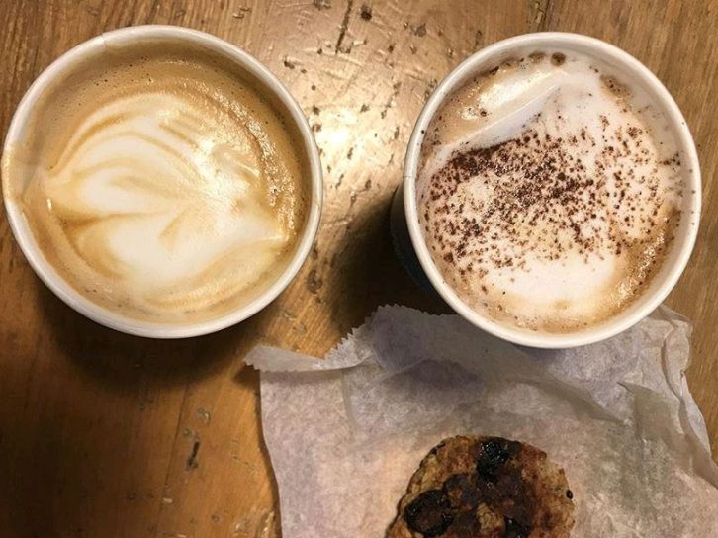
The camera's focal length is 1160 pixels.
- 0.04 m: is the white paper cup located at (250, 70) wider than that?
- yes
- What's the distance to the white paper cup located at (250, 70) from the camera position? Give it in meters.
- around 0.331 m
